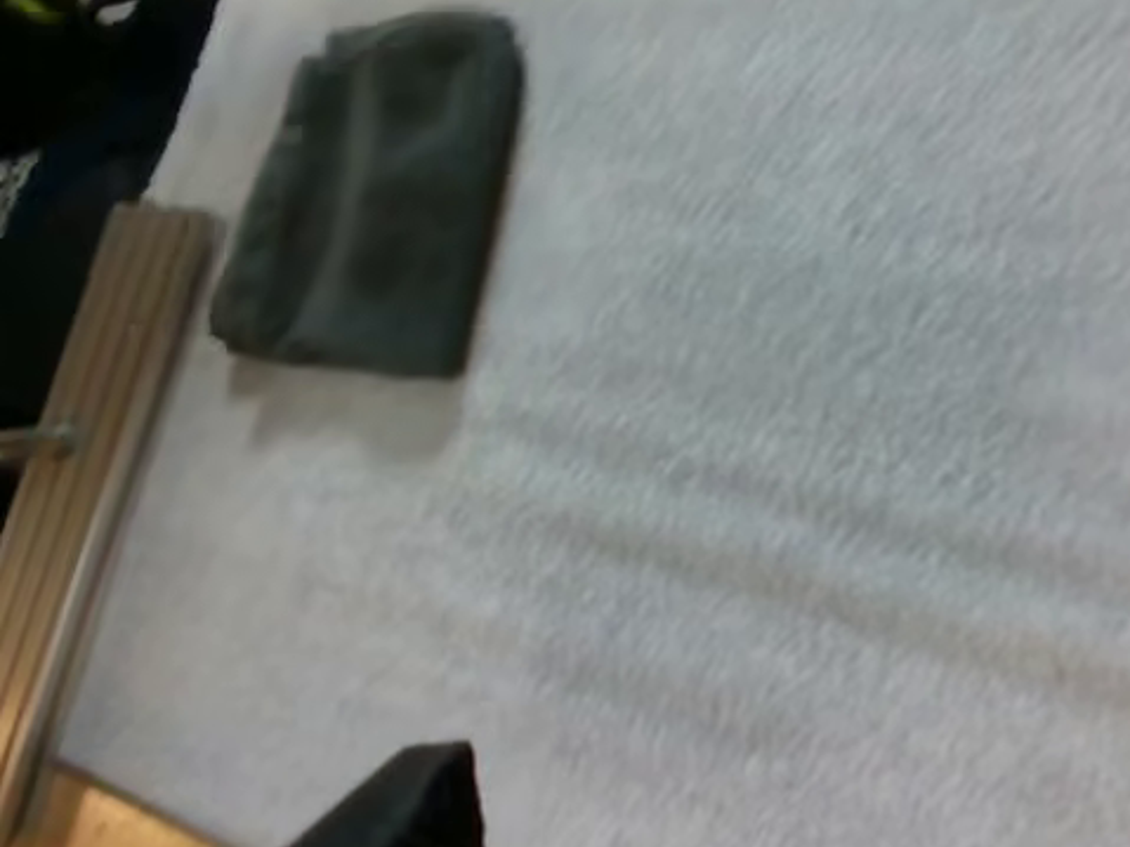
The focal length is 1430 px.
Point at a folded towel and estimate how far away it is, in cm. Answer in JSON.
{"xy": [380, 192], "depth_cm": 59.9}
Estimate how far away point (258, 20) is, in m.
0.726
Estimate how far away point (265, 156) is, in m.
0.644
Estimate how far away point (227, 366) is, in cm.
66.2
